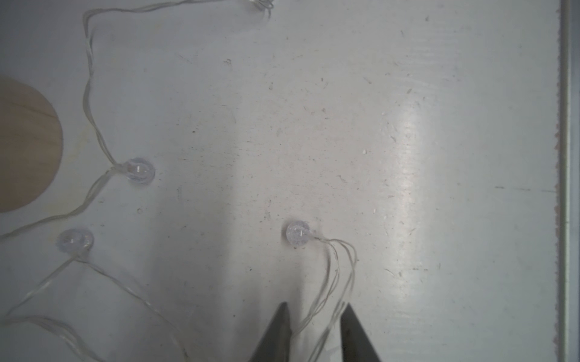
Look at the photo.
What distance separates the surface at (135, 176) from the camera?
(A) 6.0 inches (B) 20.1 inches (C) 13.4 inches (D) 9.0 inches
A
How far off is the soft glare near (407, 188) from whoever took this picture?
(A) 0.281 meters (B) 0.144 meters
B
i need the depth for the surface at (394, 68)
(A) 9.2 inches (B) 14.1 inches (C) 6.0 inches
C
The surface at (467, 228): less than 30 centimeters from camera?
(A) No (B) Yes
B
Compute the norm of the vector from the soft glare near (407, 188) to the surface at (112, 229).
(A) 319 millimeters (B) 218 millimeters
B
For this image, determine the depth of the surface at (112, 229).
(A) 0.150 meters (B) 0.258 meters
A
